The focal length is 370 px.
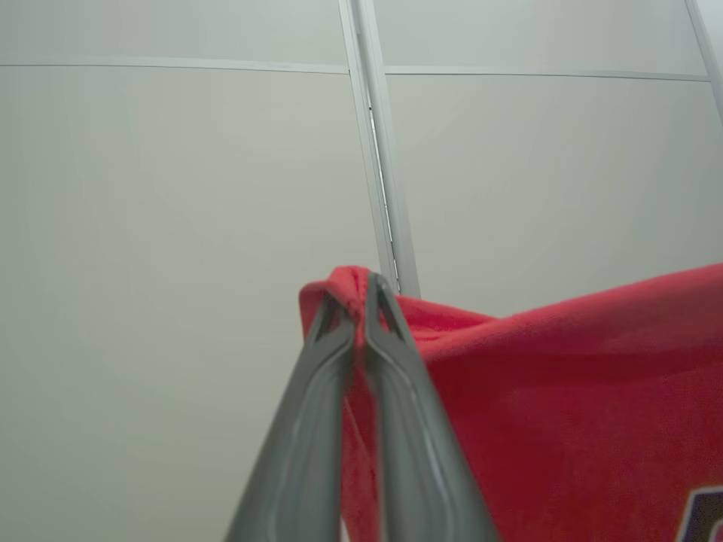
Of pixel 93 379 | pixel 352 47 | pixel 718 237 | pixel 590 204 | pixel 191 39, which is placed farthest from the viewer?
pixel 718 237

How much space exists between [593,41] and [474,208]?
0.60m

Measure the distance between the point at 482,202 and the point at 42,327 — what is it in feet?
2.65

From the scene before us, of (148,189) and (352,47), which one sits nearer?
(148,189)

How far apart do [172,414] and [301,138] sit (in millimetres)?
523

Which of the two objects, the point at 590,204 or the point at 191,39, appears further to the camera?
the point at 590,204

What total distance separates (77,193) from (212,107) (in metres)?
0.26

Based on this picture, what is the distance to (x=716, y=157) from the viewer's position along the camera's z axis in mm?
992

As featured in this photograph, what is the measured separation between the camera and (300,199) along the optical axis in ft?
2.23

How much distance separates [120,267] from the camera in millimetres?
584

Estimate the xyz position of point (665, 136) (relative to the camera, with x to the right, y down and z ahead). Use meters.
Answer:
(0.815, -0.361, 0.939)

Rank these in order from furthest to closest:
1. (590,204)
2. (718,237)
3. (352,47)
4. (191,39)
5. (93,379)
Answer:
(718,237)
(590,204)
(352,47)
(191,39)
(93,379)

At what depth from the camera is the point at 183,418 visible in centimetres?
58.4

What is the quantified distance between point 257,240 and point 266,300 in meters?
0.11

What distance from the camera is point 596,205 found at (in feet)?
2.81

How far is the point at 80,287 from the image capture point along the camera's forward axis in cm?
56.4

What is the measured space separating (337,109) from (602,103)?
0.69 m

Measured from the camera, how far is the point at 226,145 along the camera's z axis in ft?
2.15

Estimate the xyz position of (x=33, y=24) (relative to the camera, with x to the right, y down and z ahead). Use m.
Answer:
(-0.555, -0.417, 0.582)

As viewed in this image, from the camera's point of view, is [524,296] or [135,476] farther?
[524,296]

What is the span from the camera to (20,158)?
1.837 ft

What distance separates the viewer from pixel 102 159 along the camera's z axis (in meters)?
0.59

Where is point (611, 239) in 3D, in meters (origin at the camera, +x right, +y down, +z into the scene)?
(0.595, -0.076, 0.858)
